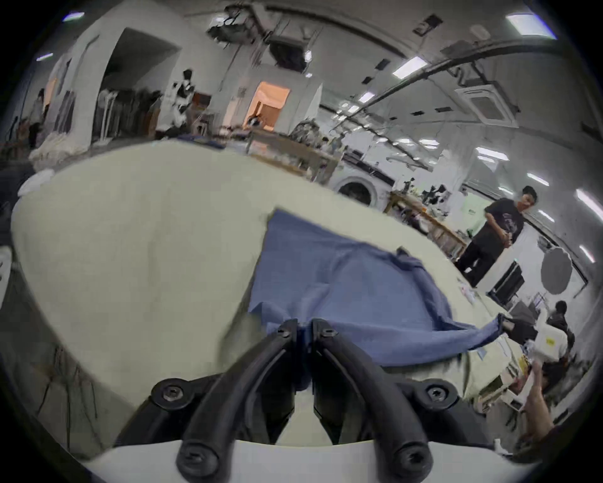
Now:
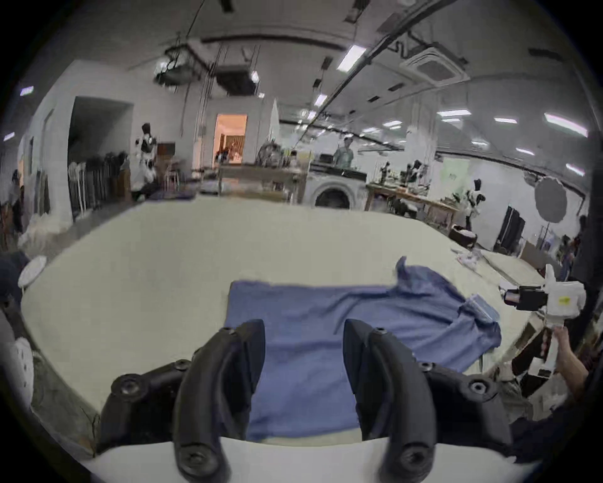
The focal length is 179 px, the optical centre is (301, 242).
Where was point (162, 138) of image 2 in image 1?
[200, 88]
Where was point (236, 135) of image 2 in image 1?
[272, 106]
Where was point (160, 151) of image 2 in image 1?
[195, 99]
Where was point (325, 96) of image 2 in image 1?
[371, 95]
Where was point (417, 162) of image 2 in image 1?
[442, 187]
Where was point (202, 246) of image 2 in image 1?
[227, 194]
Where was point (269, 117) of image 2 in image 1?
[311, 98]
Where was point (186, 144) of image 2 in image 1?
[222, 100]
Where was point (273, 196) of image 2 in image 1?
[298, 172]
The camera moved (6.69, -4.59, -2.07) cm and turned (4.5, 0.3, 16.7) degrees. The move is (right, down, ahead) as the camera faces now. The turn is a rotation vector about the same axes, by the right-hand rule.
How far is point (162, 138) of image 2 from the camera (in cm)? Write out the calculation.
In image 1: (200, 88)
Lens distortion: too large to triangulate
Estimated depth ≈ 367.6 cm
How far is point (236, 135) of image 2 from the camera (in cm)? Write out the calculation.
In image 1: (272, 106)
Lens distortion: too large to triangulate
Estimated depth ≈ 534.2 cm
